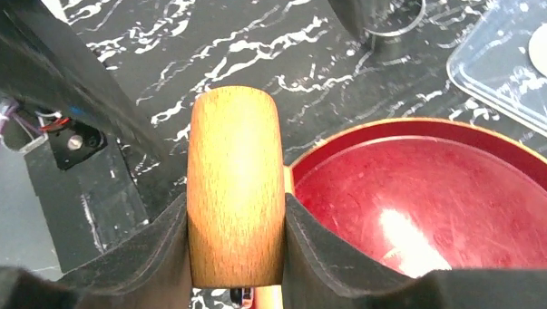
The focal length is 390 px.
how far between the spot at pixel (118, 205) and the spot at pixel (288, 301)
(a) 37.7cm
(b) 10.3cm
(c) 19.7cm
(a)

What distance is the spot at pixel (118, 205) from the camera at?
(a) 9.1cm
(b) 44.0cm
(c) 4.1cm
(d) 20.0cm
(b)

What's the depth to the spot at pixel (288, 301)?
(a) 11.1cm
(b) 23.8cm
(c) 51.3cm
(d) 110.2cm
(a)

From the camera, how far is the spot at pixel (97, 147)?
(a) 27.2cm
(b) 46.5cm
(b)

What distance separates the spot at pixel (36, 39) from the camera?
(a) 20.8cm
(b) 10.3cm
(b)

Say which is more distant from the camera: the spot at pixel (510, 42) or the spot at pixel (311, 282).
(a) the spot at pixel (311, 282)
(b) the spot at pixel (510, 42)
(b)

